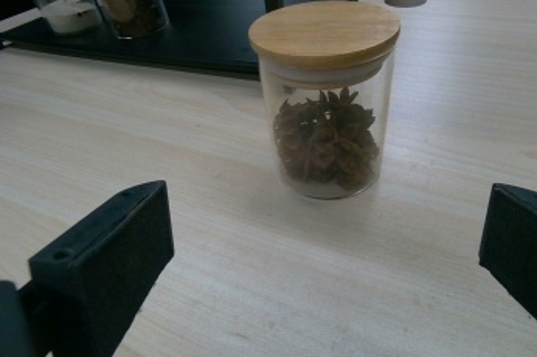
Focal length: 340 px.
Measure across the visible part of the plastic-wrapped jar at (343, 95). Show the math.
Actual span ≈ 5.9 cm
Edge pixels: (267, 111), (389, 87)
Span in the image = sqrt((389 - 267)^2 + (111 - 87)^2) = 124 px
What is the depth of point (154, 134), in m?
0.249
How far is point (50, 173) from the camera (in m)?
0.228
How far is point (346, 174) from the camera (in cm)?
17.7
